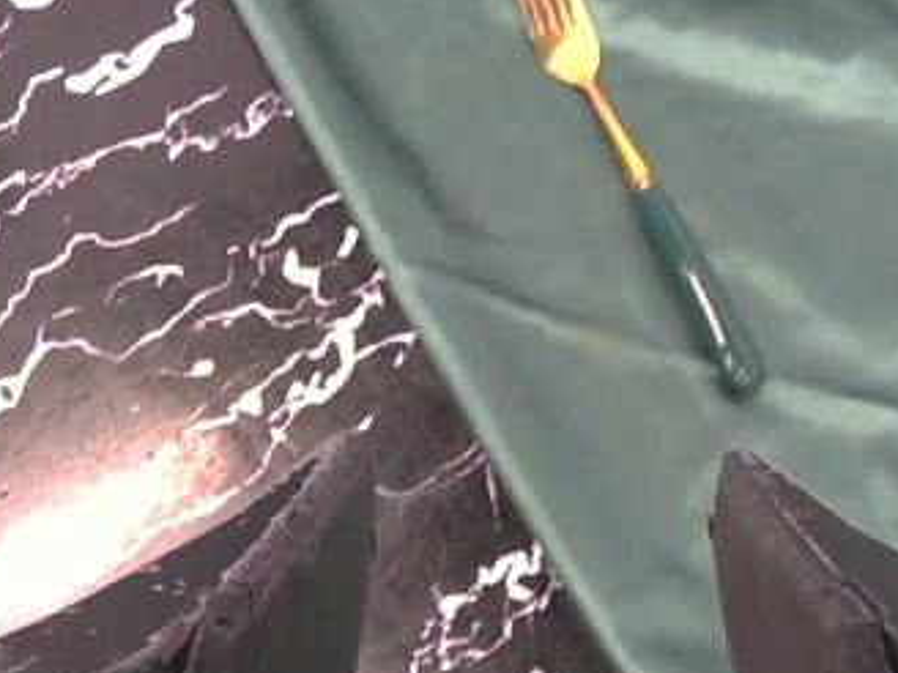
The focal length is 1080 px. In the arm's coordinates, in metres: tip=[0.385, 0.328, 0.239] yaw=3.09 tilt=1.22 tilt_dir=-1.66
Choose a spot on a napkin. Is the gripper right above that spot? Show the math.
Napkin: at (822, 20)
Spot straight below the gripper: (475, 614)
Offset right in the image ≈ 0.137 m
Offset up in the image ≈ 0.231 m
Image right, in the arm's axes = (cos(yaw), sin(yaw)) = (cos(3.09), sin(3.09)) = (-0.999, 0.052)
Image up, in the arm's axes = (-sin(yaw), cos(yaw)) = (-0.052, -0.999)
Move = offset right × image right + offset up × image up = 0.137 × (-0.999, 0.052) + 0.231 × (-0.052, -0.999) = (-0.149, -0.224) m
Goal = tip + move = (0.385, 0.328) + (-0.149, -0.224) = (0.236, 0.104) m
Length of the move = √((-0.149)² + (-0.224)²) = 0.269 m
Lined up (within 0.02 m)? 0.269 ≥ 0.02, so no
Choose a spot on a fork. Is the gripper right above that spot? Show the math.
Fork: at (562, 31)
Spot straight below the gripper: (475, 614)
Offset right in the image ≈ 0.031 m
Offset up in the image ≈ 0.220 m
Image right, in the arm's axes = (cos(yaw), sin(yaw)) = (cos(3.09), sin(3.09)) = (-0.999, 0.052)
Image up, in the arm's axes = (-sin(yaw), cos(yaw)) = (-0.052, -0.999)
Move = offset right × image right + offset up × image up = 0.031 × (-0.999, 0.052) + 0.220 × (-0.052, -0.999) = (-0.042, -0.218) m
Goal = tip + move = (0.385, 0.328) + (-0.042, -0.218) = (0.343, 0.110) m
Length of the move = √((-0.042)² + (-0.218)²) = 0.222 m
Lined up (within 0.02 m)? 0.222 ≥ 0.02, so no
